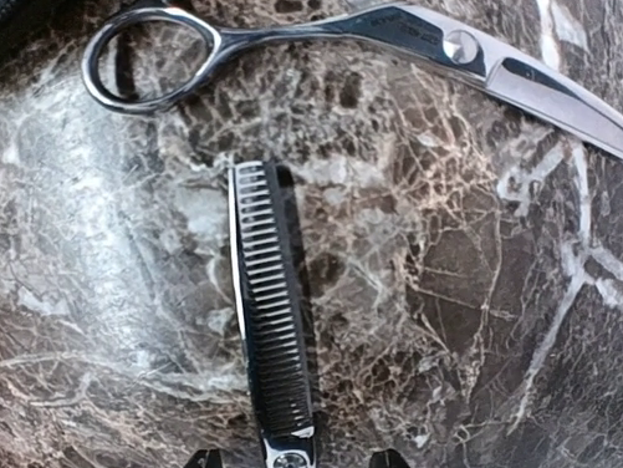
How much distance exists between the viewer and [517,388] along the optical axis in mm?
97

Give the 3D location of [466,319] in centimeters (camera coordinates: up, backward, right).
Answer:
(-1.9, -9.3, 3.6)

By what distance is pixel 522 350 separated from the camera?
3.75 inches

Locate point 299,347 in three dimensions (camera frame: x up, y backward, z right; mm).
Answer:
(-25, -90, -3)

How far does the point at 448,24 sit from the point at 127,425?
4.83 inches

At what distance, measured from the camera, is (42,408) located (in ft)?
0.315

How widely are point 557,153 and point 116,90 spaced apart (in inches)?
3.96

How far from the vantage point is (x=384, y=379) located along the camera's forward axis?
9.5 centimetres

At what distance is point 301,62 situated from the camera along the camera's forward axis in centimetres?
8.3

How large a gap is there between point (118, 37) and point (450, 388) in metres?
0.113

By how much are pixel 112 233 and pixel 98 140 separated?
0.070ft

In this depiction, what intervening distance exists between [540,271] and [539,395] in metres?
0.035

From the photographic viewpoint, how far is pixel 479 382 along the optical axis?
0.096 metres

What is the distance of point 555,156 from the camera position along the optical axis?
0.087m

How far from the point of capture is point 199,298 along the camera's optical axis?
0.299 ft

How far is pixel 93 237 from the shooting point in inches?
3.48

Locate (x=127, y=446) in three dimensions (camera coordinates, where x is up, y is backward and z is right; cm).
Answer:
(-5.7, -9.8, -5.0)
